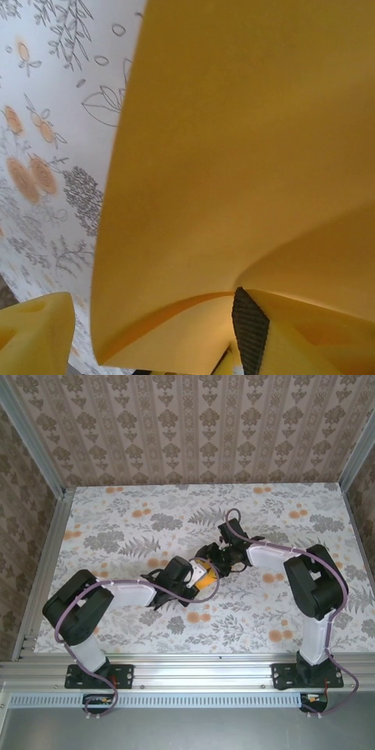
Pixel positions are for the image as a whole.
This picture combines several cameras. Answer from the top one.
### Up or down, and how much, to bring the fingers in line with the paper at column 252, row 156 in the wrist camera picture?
up 4 centimetres

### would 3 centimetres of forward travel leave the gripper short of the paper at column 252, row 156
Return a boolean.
false

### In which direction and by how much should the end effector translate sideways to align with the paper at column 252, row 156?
right 3 centimetres

